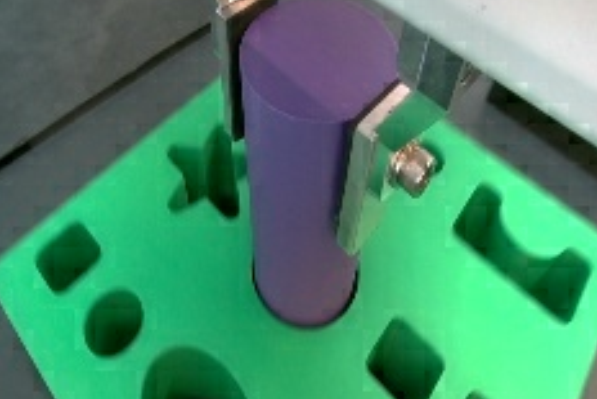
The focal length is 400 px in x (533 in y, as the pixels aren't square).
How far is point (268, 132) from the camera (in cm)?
12.3
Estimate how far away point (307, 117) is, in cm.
11.5
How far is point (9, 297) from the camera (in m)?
0.186
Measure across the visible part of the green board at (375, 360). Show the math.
Real size ~ 25.8 cm
Edge pixels: (2, 299), (581, 394)
Size in the image = sqrt((581 - 2)**2 + (394 - 299)**2) = 587 px
